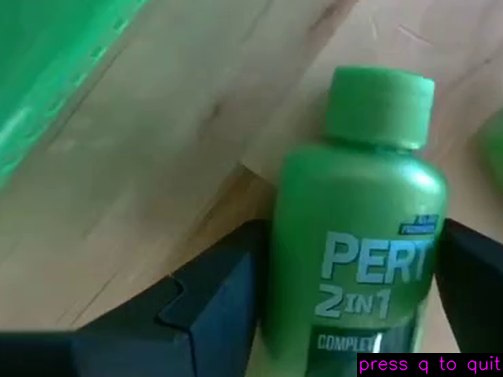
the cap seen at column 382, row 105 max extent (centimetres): 2.1
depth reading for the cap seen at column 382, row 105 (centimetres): 8.5
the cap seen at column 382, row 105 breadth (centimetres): 1.5
